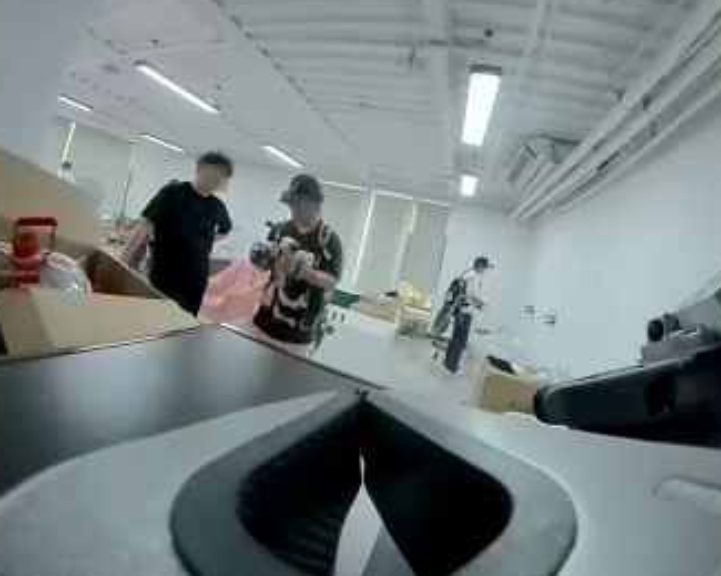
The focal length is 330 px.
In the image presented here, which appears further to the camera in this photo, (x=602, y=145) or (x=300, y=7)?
(x=602, y=145)

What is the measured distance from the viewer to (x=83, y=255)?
1.051m

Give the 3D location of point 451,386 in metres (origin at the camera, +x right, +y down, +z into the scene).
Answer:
(1.125, 1.252, 4.139)

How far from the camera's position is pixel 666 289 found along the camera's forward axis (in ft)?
5.538

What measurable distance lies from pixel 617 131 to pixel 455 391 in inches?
127.35

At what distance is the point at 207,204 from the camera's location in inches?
83.00

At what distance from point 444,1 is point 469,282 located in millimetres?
3801

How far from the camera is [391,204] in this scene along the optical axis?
16.841ft

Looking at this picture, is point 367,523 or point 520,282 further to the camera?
point 520,282

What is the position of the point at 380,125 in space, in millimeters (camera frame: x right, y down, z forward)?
(252, -2002, 3800)

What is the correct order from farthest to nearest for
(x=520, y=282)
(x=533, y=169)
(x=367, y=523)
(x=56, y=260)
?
(x=520, y=282), (x=533, y=169), (x=56, y=260), (x=367, y=523)

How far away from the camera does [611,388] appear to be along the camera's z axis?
17.0 centimetres

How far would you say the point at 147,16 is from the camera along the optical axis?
2.033m

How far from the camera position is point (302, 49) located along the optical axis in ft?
7.910

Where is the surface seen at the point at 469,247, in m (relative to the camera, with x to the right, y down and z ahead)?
(1.595, -0.576, 4.763)

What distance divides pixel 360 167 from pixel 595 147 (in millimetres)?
3416

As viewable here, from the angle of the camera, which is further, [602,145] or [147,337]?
[602,145]

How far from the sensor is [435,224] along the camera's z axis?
16.243 feet

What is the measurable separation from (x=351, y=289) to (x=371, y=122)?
2.633 metres

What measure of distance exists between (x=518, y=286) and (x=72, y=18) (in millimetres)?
5174

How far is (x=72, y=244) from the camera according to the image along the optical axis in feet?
3.304

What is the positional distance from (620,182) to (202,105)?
4.502 meters

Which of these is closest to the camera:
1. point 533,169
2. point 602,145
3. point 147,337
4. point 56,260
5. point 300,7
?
point 147,337
